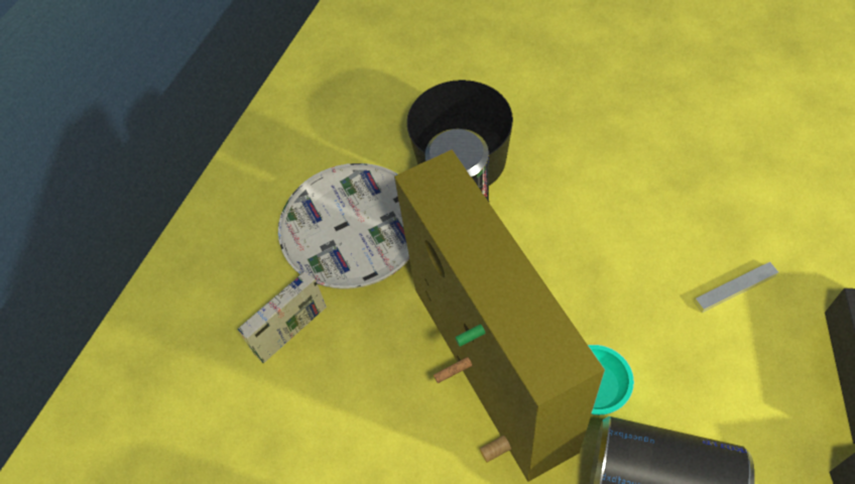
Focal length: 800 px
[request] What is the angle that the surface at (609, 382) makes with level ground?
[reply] 0 degrees
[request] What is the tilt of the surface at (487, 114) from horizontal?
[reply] 85 degrees
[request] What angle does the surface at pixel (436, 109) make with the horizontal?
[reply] 85 degrees
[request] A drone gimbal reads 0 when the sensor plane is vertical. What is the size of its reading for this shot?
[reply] 59 degrees
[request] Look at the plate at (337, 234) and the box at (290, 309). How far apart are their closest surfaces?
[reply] 8 mm
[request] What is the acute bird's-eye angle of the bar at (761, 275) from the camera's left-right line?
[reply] 26 degrees
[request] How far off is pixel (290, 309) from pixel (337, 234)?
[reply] 111 mm
